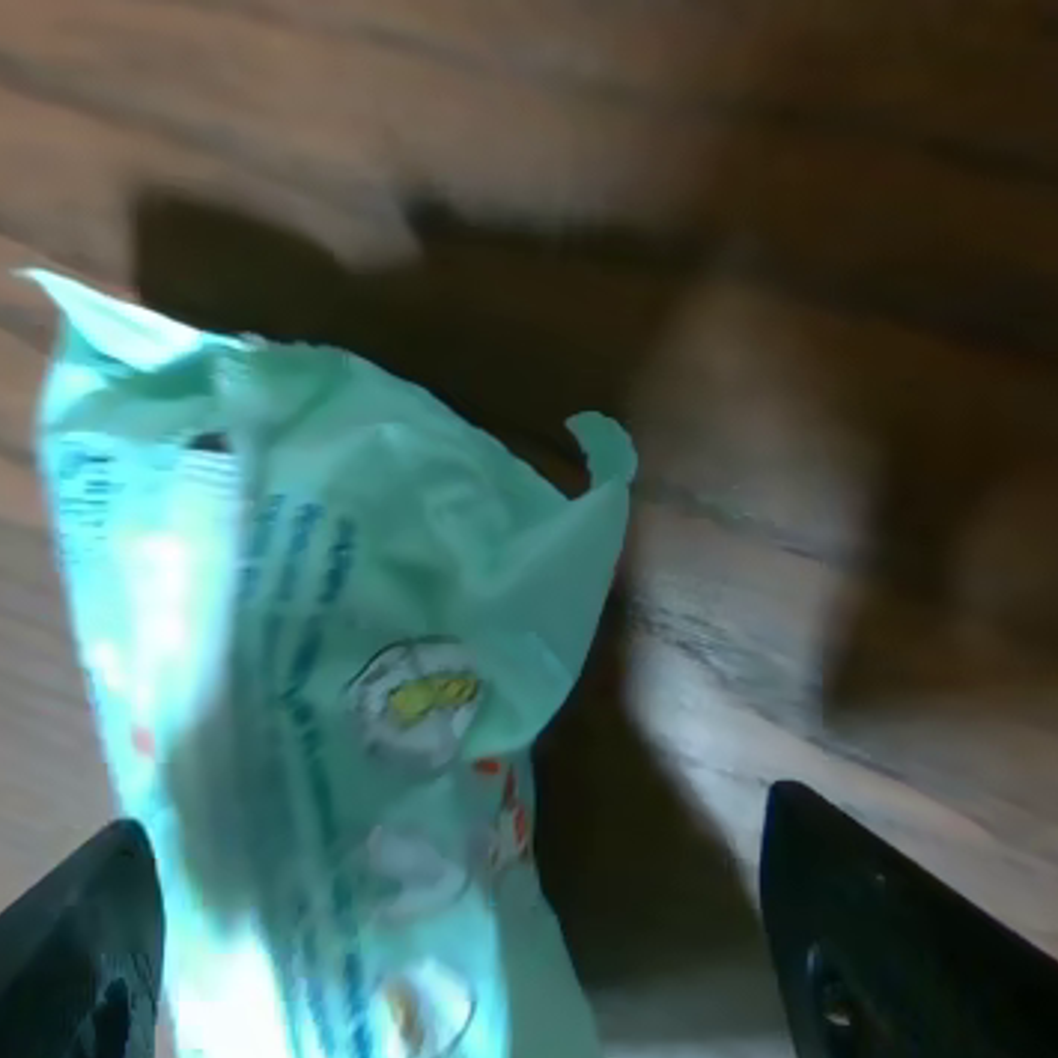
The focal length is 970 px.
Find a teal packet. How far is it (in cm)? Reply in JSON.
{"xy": [338, 576], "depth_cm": 8.1}
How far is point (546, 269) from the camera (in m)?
0.10
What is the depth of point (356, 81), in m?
0.10
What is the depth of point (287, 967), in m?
0.09
